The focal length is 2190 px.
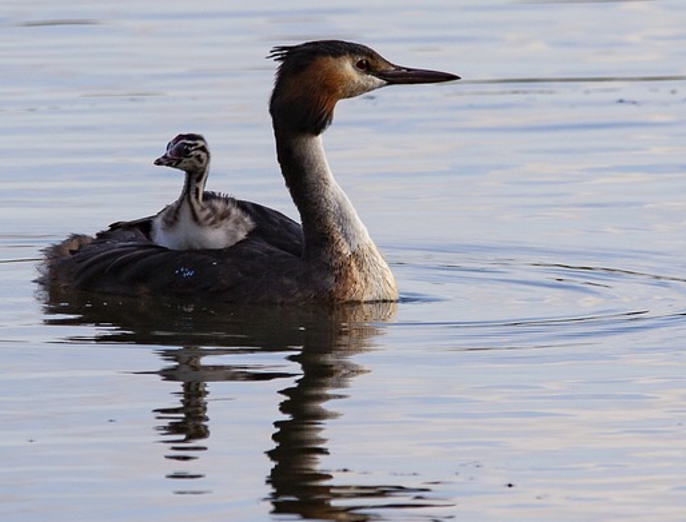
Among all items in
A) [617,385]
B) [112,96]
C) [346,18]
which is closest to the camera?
[617,385]

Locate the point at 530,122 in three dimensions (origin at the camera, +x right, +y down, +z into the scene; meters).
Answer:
(1.48, -1.09, 17.25)

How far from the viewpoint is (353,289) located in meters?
11.6

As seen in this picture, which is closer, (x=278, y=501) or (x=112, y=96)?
(x=278, y=501)

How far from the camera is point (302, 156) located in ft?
38.7

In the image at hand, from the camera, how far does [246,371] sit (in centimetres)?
971

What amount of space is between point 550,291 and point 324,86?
1.64 meters

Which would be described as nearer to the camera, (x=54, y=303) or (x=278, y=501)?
(x=278, y=501)

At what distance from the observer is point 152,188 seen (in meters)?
14.9

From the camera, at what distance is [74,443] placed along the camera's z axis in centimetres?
829

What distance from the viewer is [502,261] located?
1258 cm

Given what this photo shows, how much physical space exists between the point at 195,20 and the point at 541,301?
12356 millimetres

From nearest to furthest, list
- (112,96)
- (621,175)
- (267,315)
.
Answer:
(267,315) < (621,175) < (112,96)

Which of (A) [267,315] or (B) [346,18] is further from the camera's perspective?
(B) [346,18]

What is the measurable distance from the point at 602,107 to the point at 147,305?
7.25 metres

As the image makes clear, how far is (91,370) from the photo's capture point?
9696 mm

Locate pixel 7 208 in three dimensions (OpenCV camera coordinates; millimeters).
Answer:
(-2184, -339, 14231)

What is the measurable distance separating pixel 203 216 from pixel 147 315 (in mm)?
833

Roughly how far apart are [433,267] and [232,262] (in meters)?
1.44

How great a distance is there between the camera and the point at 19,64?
20.3m

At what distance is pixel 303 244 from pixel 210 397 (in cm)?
287

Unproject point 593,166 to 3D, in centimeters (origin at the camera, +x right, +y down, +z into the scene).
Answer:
(175, -66, 1534)

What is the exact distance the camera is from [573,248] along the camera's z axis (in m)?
12.8
